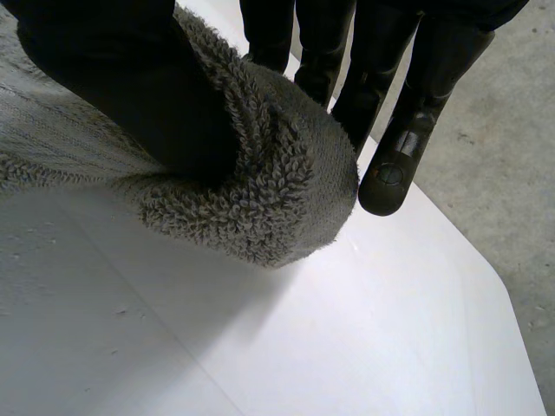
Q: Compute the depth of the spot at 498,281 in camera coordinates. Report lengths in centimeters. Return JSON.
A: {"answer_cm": 55.8}
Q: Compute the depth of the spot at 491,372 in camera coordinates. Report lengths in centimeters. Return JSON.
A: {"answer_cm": 32.7}
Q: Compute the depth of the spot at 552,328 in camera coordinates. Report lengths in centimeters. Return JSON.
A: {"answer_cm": 59.7}
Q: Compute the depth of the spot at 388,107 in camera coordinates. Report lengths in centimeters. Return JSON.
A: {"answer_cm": 58.3}
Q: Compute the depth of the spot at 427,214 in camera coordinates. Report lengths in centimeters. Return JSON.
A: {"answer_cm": 51.1}
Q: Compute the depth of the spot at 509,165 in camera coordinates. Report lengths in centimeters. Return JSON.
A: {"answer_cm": 54.1}
